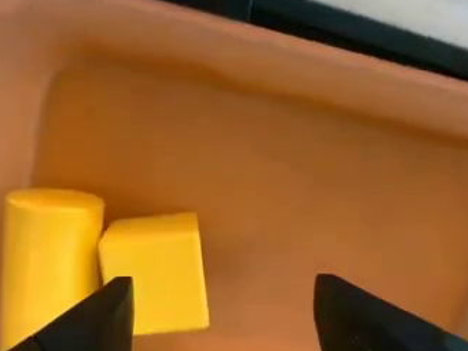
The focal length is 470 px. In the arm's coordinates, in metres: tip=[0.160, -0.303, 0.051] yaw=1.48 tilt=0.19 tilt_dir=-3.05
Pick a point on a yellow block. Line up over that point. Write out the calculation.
Yellow block: at (152, 244)
Spot straight below the gripper: (220, 236)
Error right in the picture ~ -0.021 m
Error up in the picture ~ 0.004 m
Picture right, in the arm's axes = (cos(yaw), sin(yaw)) = (cos(1.48), sin(1.48)) = (0.091, 0.996)
Picture up, in the arm's axes = (-sin(yaw), cos(yaw)) = (-0.996, 0.091)
Move = error right * picture right + error up * picture up = -0.021 * (0.091, 0.996) + 0.004 * (-0.996, 0.091) = (-0.006, -0.021) m
Target = tip + move = (0.160, -0.303) + (-0.006, -0.021) = (0.154, -0.324) m
Length of the move = sqrt((-0.006)**2 + (-0.021)**2) = 0.022 m
Lined up before moving (within 0.02 m)? 0.022 >= 0.02, so no
